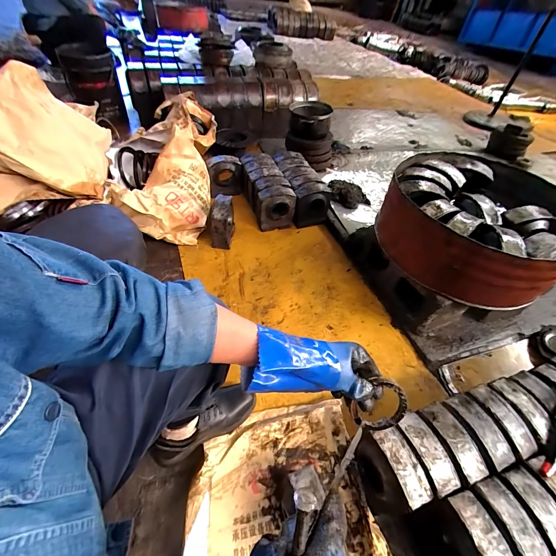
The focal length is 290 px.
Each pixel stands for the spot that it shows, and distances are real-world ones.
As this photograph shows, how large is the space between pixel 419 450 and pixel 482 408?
7.67 inches

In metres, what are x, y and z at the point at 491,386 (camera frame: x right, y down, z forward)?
(0.513, 0.261, 0.694)

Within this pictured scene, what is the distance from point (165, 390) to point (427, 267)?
2.382 ft

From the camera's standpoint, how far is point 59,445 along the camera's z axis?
26.5cm

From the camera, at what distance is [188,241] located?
1139 millimetres

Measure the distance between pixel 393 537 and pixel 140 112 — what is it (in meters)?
2.398

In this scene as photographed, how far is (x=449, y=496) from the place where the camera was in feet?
1.809

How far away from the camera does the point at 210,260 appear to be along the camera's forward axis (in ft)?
3.666

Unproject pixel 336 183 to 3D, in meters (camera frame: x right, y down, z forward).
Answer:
(0.275, -0.447, 1.361)

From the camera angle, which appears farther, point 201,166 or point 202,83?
point 202,83

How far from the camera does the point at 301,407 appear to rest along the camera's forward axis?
0.761 metres

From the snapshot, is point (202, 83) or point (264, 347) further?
point (202, 83)

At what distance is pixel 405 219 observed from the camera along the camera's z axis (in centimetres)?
81.7

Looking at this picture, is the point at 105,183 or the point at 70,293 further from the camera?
the point at 105,183

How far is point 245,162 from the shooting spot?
132.4 cm

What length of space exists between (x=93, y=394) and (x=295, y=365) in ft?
0.868

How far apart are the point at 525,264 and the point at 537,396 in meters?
0.312

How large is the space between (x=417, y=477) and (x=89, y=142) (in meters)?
1.377

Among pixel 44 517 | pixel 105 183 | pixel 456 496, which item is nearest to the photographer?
pixel 44 517

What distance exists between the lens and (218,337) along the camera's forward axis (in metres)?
0.358

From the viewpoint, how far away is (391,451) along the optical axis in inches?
22.61

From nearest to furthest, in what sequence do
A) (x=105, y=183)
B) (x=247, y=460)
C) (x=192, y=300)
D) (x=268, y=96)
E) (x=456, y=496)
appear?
(x=192, y=300), (x=456, y=496), (x=247, y=460), (x=105, y=183), (x=268, y=96)

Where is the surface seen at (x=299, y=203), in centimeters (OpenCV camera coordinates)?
(8.7, -30.5, 119.0)
